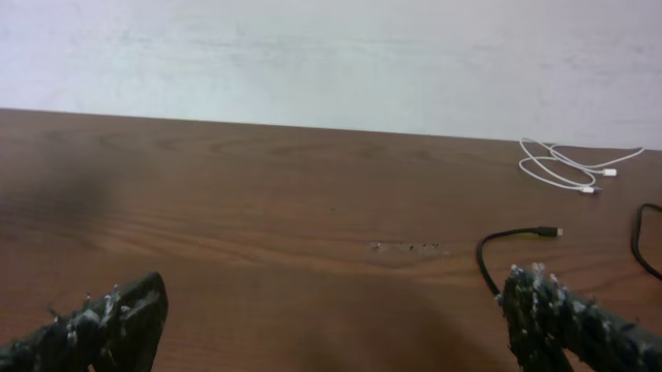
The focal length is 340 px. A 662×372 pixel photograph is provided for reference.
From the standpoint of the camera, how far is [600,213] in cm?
41.2

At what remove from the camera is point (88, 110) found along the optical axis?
651 millimetres

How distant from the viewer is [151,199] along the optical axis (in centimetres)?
41.7

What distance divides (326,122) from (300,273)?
358 mm

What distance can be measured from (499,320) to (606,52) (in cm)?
48.5

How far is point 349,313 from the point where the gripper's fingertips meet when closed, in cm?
20.5

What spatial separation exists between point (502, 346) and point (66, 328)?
0.287m

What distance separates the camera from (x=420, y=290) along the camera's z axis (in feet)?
1.005

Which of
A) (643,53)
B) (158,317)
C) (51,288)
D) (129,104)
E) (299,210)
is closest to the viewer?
(158,317)

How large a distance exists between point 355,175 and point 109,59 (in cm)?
49.1

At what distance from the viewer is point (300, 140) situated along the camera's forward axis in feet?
1.887

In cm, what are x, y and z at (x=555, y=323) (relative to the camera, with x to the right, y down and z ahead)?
(4.9, 3.0, 7.1)

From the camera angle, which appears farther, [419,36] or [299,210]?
[419,36]

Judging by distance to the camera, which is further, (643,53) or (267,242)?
(643,53)

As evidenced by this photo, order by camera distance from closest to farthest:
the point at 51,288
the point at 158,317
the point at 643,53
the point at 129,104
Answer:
the point at 158,317
the point at 51,288
the point at 643,53
the point at 129,104

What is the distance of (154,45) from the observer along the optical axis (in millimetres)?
572

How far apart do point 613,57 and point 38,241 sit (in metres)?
0.805

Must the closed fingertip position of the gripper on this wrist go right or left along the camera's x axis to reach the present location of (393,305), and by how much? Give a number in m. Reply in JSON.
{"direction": "right", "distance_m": 0.057}

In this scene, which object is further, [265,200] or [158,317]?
[265,200]

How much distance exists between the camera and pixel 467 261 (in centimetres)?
33.8

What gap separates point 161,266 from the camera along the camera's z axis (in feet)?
1.064

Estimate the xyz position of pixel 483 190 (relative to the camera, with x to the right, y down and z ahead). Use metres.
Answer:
(0.210, 0.008, 0.450)

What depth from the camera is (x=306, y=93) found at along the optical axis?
59.3cm

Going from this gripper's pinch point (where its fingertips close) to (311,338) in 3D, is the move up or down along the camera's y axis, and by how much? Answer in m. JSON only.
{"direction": "down", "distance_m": 0.087}

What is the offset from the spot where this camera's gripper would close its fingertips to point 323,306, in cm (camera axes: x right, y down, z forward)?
(-0.4, 7.1, 19.5)

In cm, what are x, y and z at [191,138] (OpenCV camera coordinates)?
(-23.1, -7.7, 56.9)

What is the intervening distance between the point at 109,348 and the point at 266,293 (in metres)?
0.233
